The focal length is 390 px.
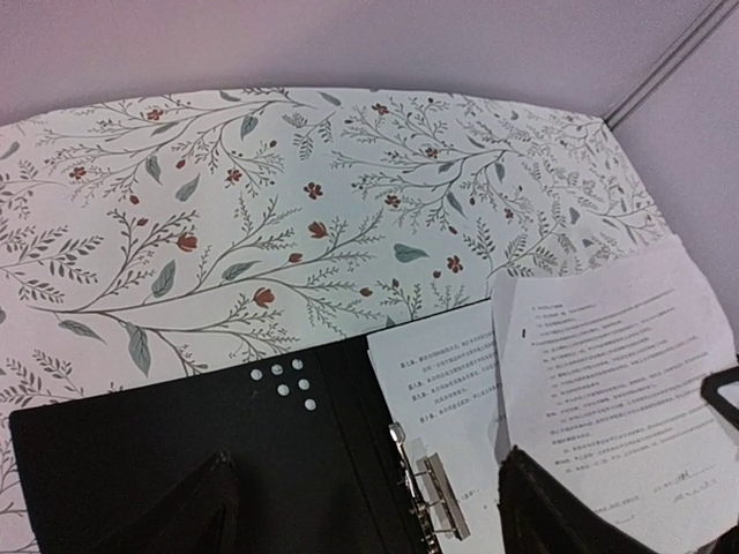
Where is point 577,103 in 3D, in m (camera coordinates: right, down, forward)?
(0.377, -0.300, 0.589)

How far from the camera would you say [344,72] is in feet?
1.323

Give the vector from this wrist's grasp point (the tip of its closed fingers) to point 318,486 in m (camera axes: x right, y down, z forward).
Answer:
(-0.033, 0.091, 0.143)

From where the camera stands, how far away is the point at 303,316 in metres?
0.286

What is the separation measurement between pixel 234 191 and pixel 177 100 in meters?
0.127

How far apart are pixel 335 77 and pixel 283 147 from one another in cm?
12.6

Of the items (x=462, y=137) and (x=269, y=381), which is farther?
(x=462, y=137)

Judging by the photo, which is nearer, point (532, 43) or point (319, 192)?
point (319, 192)

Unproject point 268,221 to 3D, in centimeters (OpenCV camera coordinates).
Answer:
(-7.9, -4.1, 31.1)

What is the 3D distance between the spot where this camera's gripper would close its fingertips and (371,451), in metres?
0.180

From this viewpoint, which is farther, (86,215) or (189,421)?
(86,215)

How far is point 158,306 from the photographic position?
0.254 m

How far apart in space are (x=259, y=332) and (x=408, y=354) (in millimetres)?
113

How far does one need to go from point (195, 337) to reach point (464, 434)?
213 mm

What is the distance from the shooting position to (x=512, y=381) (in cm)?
31.6

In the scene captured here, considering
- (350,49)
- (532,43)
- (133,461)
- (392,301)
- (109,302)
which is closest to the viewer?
(133,461)

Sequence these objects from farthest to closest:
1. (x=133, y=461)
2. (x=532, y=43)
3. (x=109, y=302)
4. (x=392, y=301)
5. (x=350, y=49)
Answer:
1. (x=532, y=43)
2. (x=350, y=49)
3. (x=392, y=301)
4. (x=109, y=302)
5. (x=133, y=461)

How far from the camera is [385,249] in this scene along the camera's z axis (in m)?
0.335

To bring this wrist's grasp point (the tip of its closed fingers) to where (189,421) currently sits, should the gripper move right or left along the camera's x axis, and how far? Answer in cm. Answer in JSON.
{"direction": "left", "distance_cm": 11.6}

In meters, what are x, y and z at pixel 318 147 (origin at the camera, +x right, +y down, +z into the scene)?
(-0.046, -0.118, 0.360)

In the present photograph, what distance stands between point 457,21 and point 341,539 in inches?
19.62

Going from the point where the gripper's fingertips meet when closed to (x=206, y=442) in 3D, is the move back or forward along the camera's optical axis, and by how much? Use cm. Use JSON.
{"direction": "forward", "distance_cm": 13.3}

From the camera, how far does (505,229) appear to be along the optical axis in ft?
1.291

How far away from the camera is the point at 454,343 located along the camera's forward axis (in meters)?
0.314

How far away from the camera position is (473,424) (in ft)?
0.946

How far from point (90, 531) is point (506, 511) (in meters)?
0.254

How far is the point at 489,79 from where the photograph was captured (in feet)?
1.575
